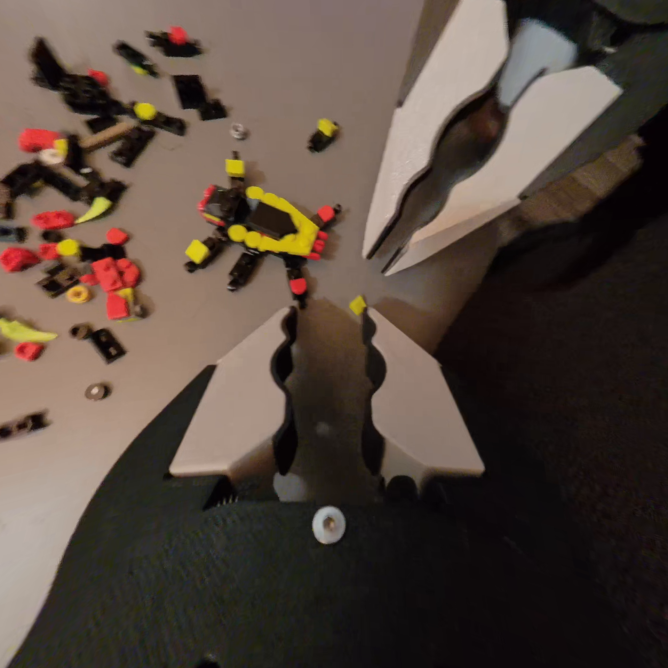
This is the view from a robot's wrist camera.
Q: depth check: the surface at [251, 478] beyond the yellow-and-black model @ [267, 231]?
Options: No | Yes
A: No
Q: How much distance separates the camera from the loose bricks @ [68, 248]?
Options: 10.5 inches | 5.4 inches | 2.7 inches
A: 5.4 inches
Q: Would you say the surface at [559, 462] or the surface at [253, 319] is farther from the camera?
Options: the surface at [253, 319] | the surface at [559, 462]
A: the surface at [253, 319]
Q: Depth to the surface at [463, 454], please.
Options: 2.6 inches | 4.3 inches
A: 2.6 inches
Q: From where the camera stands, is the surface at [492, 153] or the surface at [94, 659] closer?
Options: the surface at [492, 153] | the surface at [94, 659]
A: the surface at [94, 659]
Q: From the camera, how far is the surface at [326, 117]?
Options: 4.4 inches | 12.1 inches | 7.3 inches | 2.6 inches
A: 7.3 inches
